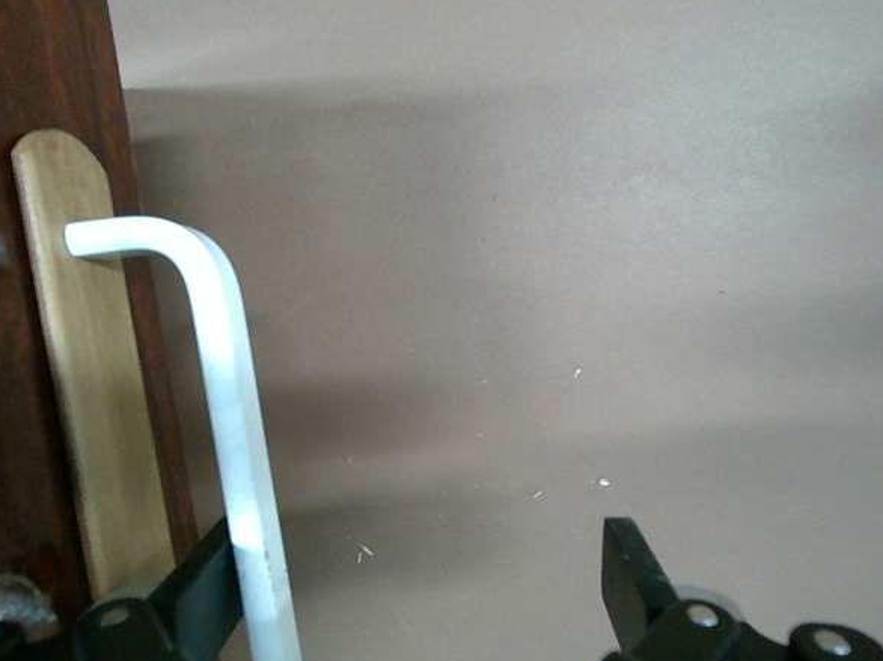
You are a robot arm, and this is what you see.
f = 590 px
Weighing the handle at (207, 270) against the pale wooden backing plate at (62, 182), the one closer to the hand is the handle.
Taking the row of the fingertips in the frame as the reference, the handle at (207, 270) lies above it.
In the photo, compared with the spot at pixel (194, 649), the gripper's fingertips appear higher.
